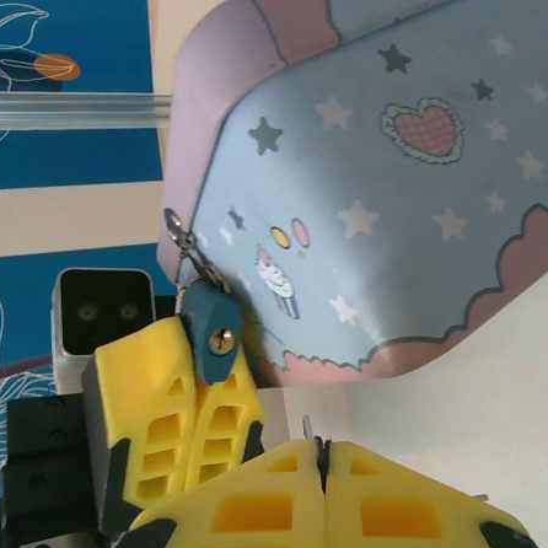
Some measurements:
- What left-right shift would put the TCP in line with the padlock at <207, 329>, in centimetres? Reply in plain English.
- Centering the tool tip on the padlock at <207, 329> calls for a sideways translation of 3.4 centimetres left.
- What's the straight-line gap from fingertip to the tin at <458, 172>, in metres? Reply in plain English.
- From the end effector fingertips to the tin at <458, 172> it is 0.063 metres.
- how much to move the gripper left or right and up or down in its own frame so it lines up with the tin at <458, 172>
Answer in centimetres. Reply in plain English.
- To center the tin at <458, 172> on the tool axis, the gripper moves 2.5 centimetres right and 5.2 centimetres up.
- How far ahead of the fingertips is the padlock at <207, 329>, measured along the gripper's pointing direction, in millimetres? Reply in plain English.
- Ignoring sideways offset, the padlock at <207, 329> is ahead of the fingertips along the approach axis by 49 millimetres.
